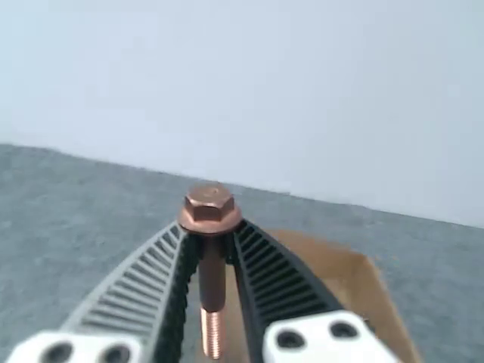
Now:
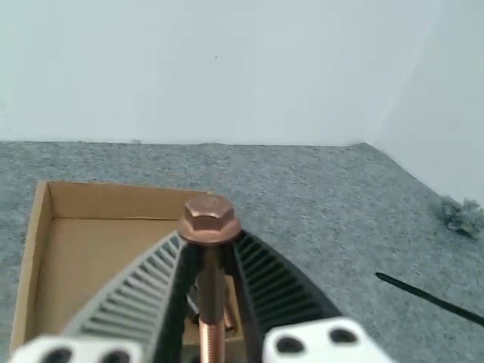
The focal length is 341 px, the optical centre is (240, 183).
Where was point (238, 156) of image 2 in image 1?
[383, 223]
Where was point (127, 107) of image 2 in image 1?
[280, 160]
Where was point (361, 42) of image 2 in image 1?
out of view
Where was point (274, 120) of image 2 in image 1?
[418, 192]
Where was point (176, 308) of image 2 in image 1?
on the gripper
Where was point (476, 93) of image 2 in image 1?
out of view
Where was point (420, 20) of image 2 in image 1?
out of view
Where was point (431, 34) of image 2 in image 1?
out of view
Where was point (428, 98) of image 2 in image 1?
out of view
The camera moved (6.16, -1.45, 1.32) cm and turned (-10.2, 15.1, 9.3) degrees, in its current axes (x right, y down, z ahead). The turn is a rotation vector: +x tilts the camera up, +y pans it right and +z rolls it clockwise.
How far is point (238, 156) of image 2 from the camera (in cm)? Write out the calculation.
In image 1: (383, 223)
Lens distortion: small
With the camera's turn undone = (383, 223) rotated by (10.2, -15.1, -9.3) degrees = (285, 146)
Disparity in x = 285 − 238 = 47 px
Pixels from centre = 285 − 240 = 45 px
Depth = (focal length × move right − pixels from centre × move ahead) ÷ disparity = (341 × 6.16 − 45 × 1.32) ÷ 47 = (2100.56 − 59.4) ÷ 47 = 2041.16 ÷ 47 = 43.4 cm
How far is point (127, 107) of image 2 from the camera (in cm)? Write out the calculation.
In image 1: (280, 160)
Lens distortion: small
With the camera's turn undone = (280, 160) rotated by (10.2, -15.1, -9.3) degrees = (180, 98)
Disparity in x = 180 − 127 = 53 px
Pixels from centre = 180 − 240 = -60 px
Depth = (focal length × move right − pixels from centre × move ahead) ÷ disparity = (341 × 6.16 − (-60) × 1.32) ÷ 53 = (2100.56 − (-79.2)) ÷ 53 = 2179.76 ÷ 53 = 41.1 cm
